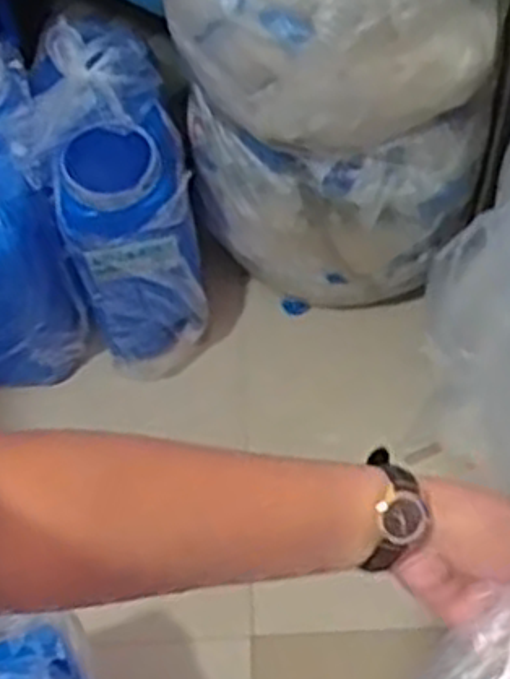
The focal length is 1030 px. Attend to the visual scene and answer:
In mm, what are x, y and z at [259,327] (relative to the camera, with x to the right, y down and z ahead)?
(7, -20, 1712)

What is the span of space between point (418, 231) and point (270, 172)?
0.709 ft

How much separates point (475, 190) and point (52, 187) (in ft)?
1.85

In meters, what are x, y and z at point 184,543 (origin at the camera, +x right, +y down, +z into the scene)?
(-0.033, 0.094, 0.471)

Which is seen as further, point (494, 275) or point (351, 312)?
point (351, 312)

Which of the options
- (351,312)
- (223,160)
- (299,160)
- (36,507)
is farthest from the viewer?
(351,312)

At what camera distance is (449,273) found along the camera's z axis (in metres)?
1.29

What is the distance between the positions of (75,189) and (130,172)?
7.8 cm

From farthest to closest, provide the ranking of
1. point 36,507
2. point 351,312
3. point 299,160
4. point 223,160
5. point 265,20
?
point 351,312 > point 223,160 > point 299,160 > point 265,20 > point 36,507

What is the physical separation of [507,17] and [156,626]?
0.94 m

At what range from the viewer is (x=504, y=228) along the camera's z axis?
1.14m

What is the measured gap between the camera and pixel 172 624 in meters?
1.46

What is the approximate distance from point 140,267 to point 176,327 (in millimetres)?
175

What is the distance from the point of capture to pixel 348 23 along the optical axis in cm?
114.3

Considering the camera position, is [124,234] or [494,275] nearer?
[494,275]

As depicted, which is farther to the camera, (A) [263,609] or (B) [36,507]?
(A) [263,609]

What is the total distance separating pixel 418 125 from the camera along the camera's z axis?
124.5 cm

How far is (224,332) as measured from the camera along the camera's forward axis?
70.24 inches

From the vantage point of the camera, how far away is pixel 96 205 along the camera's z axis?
1.35m

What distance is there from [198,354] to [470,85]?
680 millimetres

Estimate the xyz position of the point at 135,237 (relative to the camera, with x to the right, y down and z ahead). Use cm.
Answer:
(-16.0, -13.5, 138.4)

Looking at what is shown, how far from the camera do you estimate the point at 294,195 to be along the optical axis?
4.514 ft

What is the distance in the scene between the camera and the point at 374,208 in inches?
53.53
